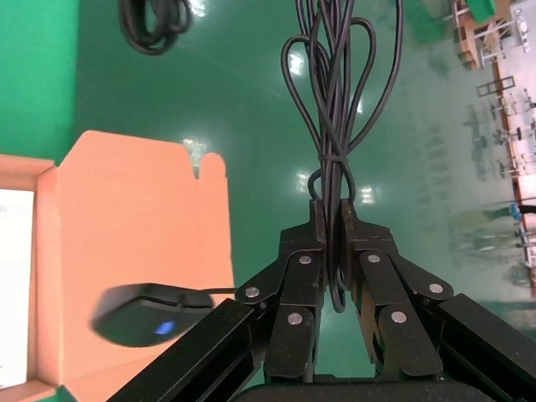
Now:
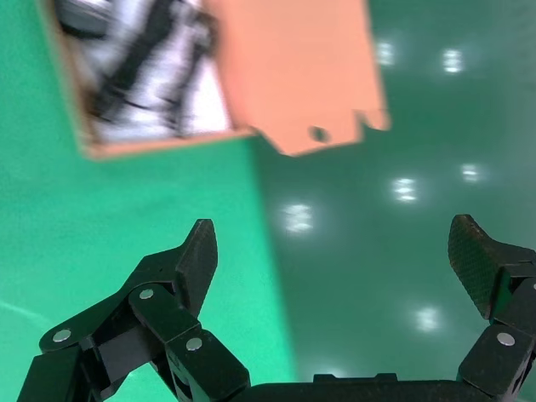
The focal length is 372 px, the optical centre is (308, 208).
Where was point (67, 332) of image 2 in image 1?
on the gripper
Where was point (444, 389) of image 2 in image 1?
on the gripper
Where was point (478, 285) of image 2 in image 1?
on the gripper
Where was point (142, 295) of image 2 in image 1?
on the gripper
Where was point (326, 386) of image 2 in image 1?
on the gripper
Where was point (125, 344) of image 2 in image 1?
on the gripper
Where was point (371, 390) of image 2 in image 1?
on the gripper
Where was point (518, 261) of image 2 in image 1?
on the gripper
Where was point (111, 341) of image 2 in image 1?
on the gripper
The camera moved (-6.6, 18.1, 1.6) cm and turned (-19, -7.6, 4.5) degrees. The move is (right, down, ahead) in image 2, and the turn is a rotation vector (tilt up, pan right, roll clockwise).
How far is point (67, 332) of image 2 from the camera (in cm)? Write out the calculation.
In image 1: it moves with the camera, so can't triangulate
Depth by eye ~ 8.9 cm
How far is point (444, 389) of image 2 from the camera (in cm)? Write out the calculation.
In image 1: it moves with the camera, so can't triangulate
Depth by eye ~ 6.8 cm
